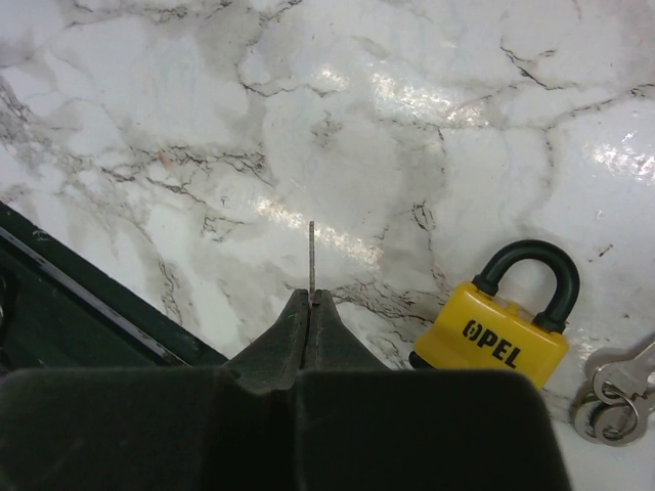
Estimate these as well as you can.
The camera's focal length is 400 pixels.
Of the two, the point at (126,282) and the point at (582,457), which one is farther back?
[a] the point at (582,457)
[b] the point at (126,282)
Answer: [b] the point at (126,282)
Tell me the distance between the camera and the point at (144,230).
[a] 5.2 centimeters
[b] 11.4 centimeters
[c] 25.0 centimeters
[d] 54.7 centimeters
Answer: [c] 25.0 centimeters
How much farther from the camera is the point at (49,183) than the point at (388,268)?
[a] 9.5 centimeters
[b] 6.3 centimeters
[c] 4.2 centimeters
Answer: [a] 9.5 centimeters
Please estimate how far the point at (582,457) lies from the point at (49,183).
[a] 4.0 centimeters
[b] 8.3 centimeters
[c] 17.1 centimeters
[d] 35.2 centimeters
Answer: [d] 35.2 centimeters
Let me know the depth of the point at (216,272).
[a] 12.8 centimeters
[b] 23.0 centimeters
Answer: [b] 23.0 centimeters
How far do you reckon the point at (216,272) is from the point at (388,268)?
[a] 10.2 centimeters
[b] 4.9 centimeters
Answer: [a] 10.2 centimeters
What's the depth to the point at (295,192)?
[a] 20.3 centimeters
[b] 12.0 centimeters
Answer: [a] 20.3 centimeters
